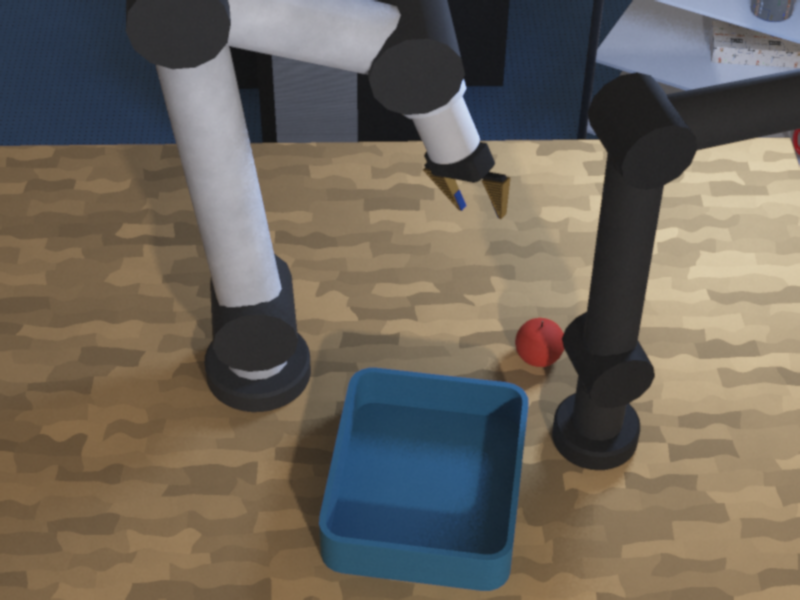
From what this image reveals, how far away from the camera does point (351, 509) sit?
1843mm

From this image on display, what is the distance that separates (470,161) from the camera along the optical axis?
174.8 centimetres

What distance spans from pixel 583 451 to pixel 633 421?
0.266 ft

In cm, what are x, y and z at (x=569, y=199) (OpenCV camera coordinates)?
(25.0, -14.8, 224.0)

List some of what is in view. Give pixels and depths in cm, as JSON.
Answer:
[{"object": "bin", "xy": [425, 479], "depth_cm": 187.6}]

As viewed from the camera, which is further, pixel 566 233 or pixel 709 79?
pixel 709 79

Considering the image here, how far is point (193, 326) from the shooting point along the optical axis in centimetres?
205.5

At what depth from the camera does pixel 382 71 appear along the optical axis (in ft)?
5.408

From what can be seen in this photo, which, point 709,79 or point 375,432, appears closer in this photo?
point 375,432

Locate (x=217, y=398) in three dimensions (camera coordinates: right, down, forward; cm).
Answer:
(-23.5, 12.7, 196.0)

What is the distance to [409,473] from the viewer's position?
188.2 centimetres

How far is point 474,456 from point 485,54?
1.826m

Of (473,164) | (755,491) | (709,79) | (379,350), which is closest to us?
(473,164)

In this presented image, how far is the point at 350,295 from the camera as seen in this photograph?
2.099m

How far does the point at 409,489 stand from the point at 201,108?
547 mm

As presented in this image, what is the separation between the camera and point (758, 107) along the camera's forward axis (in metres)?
1.588

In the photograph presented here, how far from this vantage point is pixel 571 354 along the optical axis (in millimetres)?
1816

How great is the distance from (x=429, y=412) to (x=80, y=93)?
75.99 inches
